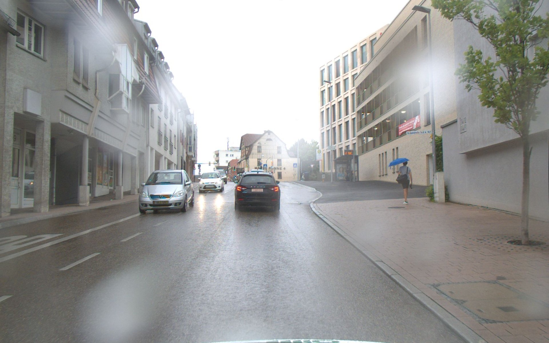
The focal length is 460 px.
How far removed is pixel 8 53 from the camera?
51.8ft

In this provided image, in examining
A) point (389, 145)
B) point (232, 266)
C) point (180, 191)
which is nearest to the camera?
point (232, 266)

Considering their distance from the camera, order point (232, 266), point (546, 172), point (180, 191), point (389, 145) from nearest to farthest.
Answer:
1. point (232, 266)
2. point (546, 172)
3. point (180, 191)
4. point (389, 145)

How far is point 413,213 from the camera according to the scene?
15299 millimetres

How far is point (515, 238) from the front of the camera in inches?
362

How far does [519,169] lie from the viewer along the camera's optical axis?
46.3ft

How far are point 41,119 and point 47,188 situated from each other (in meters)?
2.53

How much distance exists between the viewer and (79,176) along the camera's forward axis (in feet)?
83.6

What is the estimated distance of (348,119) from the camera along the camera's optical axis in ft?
242

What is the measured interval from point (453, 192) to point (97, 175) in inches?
814

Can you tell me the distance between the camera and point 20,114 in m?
16.4

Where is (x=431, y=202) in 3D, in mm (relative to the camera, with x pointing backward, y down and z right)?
(-18490, 1288, 6099)

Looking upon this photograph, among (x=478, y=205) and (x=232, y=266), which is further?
(x=478, y=205)

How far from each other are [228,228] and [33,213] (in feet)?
29.6

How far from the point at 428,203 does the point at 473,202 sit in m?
1.62

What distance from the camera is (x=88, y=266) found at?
7607 millimetres

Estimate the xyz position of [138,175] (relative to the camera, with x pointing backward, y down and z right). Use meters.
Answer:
(-30.29, 0.45, -9.24)

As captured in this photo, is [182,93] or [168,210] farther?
[182,93]

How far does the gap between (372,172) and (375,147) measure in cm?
287

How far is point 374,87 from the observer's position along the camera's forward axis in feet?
162

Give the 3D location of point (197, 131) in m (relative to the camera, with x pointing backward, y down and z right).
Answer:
(-77.79, -6.05, -13.78)

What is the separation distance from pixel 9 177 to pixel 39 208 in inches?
86.1
